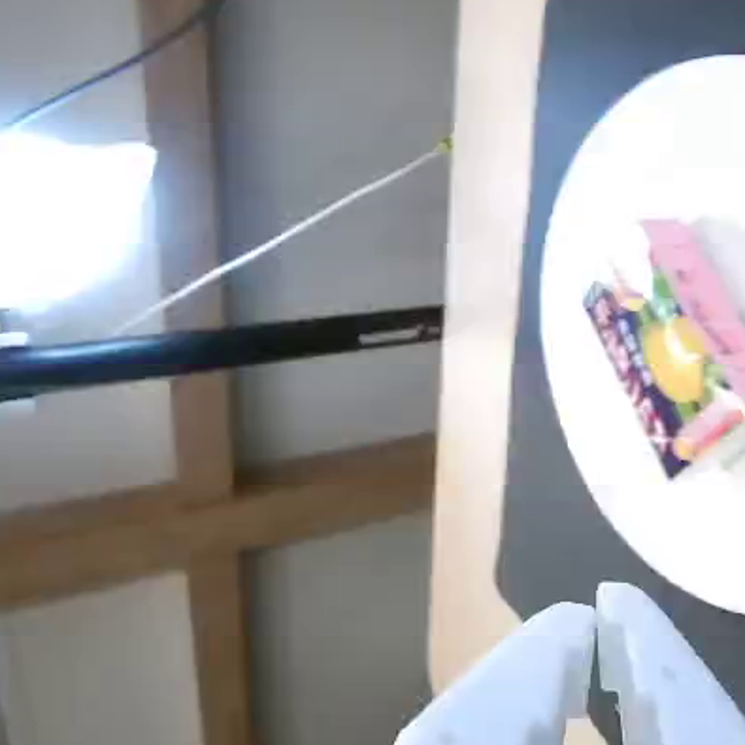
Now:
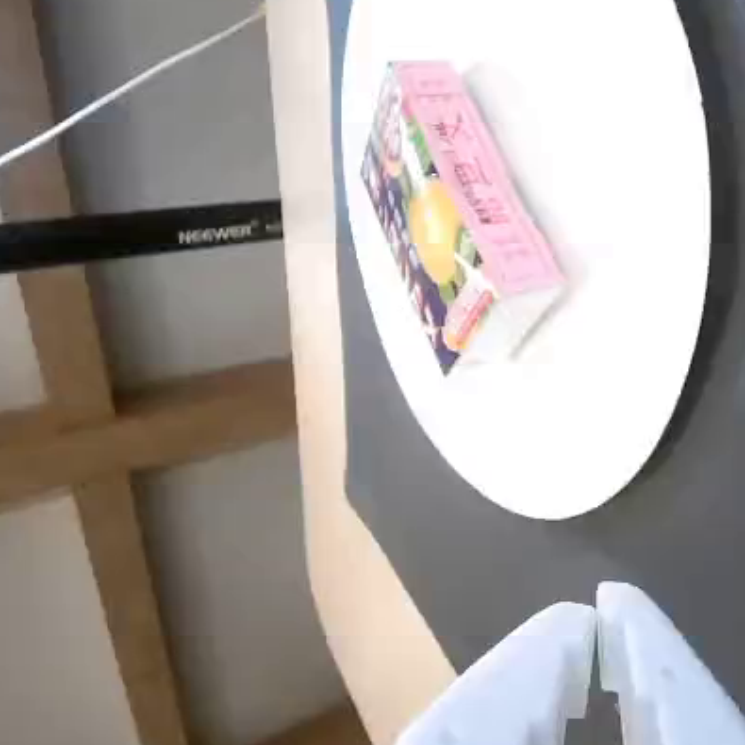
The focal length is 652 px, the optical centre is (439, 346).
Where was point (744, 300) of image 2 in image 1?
out of view
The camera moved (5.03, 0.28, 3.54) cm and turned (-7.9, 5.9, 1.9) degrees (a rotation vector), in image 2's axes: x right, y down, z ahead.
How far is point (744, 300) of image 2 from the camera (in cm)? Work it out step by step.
Same point in image 1: out of view, so can't triangulate
Depth ≈ 12.3 cm
